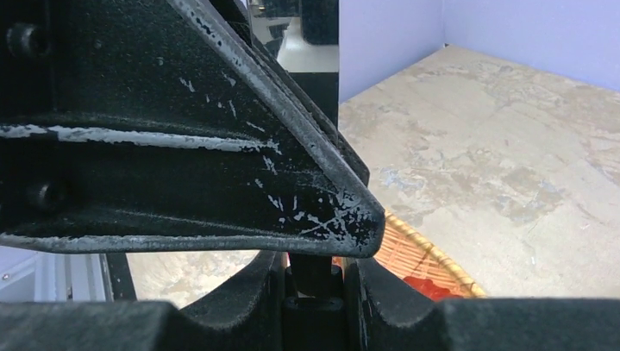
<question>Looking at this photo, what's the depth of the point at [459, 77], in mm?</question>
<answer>It's about 659 millimeters away.</answer>
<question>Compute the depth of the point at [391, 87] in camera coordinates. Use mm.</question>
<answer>690 millimeters.</answer>
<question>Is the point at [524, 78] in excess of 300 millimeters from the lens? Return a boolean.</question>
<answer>true</answer>
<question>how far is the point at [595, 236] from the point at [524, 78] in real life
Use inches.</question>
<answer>approx 13.1 inches</answer>
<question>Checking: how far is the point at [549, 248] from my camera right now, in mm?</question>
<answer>The depth is 374 millimeters.</answer>
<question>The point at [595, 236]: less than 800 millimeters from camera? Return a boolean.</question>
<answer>true</answer>
